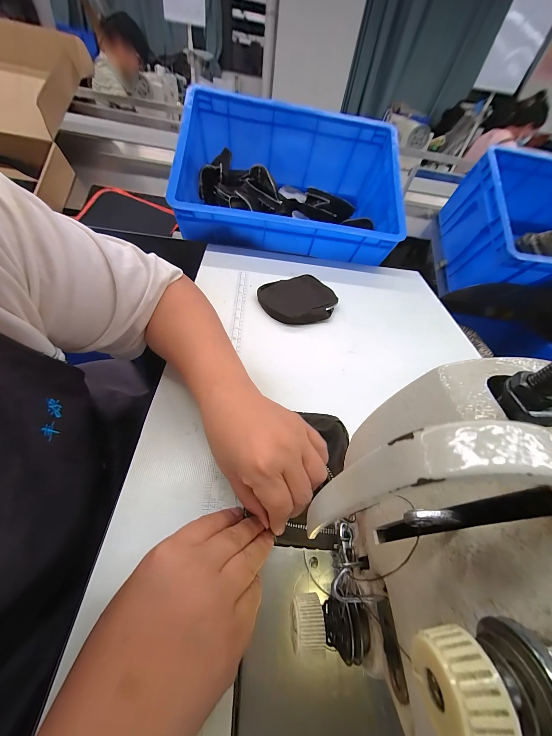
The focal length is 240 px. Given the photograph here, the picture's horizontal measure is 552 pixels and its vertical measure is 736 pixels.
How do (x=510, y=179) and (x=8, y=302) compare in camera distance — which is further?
(x=510, y=179)

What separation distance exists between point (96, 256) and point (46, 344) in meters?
0.092

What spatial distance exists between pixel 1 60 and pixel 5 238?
103.1cm

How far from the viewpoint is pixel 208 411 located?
0.727 feet

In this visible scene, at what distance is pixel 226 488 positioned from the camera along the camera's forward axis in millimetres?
247

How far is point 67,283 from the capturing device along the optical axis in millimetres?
206

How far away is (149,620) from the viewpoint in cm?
13.0

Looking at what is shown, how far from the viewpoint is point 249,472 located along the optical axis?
184 millimetres

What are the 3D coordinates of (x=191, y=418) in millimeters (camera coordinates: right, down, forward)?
(-102, 61, 296)

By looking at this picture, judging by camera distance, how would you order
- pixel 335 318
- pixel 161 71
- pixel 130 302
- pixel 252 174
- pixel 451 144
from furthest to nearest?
pixel 451 144, pixel 161 71, pixel 252 174, pixel 335 318, pixel 130 302

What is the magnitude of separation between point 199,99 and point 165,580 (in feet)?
2.898

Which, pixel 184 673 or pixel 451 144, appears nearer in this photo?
pixel 184 673

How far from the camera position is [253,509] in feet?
0.682

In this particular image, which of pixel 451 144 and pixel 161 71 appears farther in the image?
pixel 451 144

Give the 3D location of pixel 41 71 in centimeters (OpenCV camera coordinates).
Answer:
(-63.8, -80.6, 66.6)

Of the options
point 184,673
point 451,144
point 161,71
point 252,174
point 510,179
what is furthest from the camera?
point 451,144

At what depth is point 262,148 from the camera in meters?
0.685

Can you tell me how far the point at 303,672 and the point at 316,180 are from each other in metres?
1.043

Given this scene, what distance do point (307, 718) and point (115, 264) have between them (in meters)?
0.398

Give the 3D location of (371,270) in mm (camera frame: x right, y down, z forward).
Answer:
(233, -238, 601)

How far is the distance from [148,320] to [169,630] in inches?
10.62

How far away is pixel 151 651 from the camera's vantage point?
0.124m

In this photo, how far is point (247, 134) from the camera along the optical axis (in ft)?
2.174
